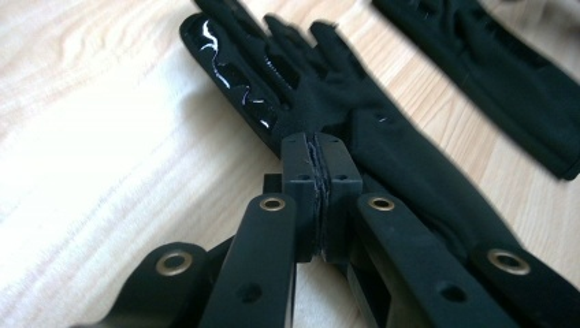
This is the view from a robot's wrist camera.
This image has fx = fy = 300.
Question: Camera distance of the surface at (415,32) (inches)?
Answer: 8.2 in

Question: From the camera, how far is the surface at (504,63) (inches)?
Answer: 8.8 in

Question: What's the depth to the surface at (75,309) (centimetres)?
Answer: 9.5 cm

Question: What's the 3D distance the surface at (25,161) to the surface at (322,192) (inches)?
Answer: 4.3 in

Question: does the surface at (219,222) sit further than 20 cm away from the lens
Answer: no

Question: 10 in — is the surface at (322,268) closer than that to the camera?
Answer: yes

